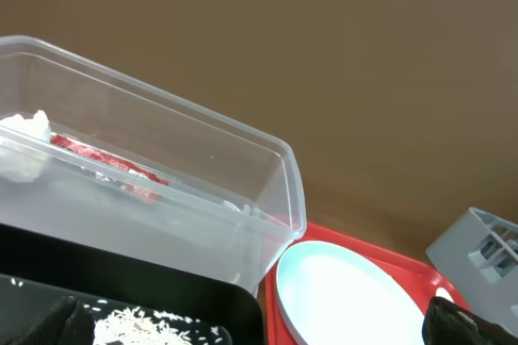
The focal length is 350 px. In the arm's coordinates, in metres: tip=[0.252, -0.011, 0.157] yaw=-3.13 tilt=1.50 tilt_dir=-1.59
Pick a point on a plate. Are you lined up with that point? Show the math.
Plate: pixel (354, 317)
Going straight down, the gripper lands: below the picture
Error right in the picture ≈ 0.186 m
Error up in the picture ≈ 0.184 m
Picture right, in the arm's axes = (cos(yaw), sin(yaw)) = (cos(-3.13), sin(-3.13)) = (-1.000, -0.012)
Picture up, in the arm's axes = (-sin(yaw), cos(yaw)) = (0.012, -1.000)
Move = error right · picture right + error up · picture up = 0.186 · (-1.000, -0.012) + 0.184 · (0.012, -1.000) = (-0.184, -0.186) m
Target = tip + move = (0.252, -0.011) + (-0.184, -0.186) = (0.068, -0.197) m
Distance to move = √((-0.184)² + (-0.186)²) = 0.262 m
Lined up (within 0.02 m)? 0.262 ≥ 0.02, so no
